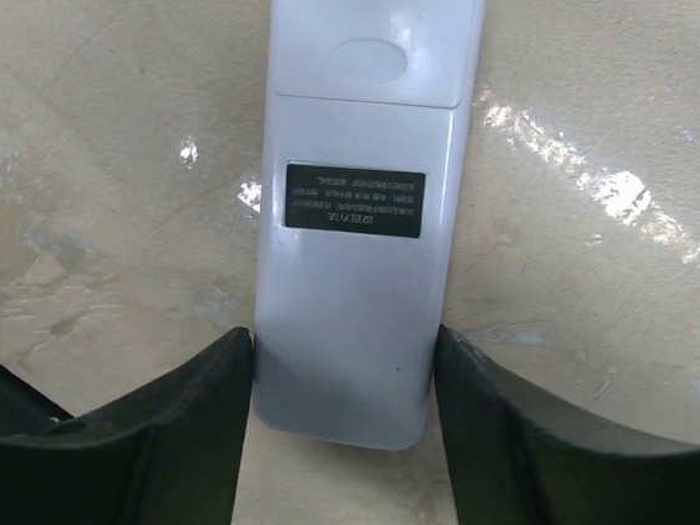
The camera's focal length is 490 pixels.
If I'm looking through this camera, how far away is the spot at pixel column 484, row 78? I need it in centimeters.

13.5 cm

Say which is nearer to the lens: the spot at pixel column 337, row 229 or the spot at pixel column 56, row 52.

the spot at pixel column 337, row 229

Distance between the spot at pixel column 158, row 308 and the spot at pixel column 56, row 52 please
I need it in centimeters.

8.6 cm

